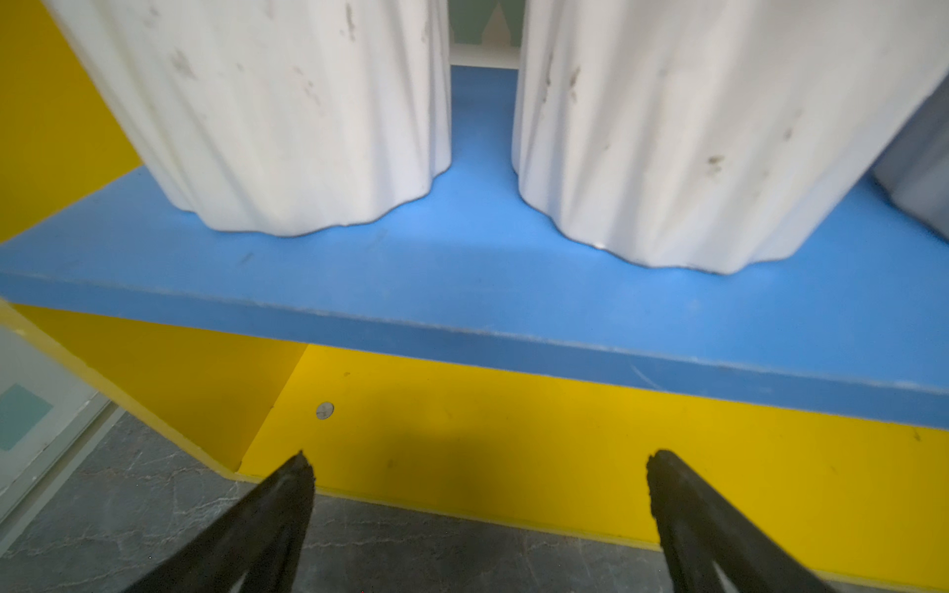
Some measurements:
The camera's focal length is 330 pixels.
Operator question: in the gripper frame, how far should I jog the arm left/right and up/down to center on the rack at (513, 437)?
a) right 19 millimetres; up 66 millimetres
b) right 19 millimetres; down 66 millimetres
b
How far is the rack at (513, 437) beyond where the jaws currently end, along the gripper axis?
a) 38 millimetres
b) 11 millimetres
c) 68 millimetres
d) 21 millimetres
c
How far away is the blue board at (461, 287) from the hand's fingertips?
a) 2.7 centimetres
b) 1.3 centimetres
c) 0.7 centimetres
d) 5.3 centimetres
d
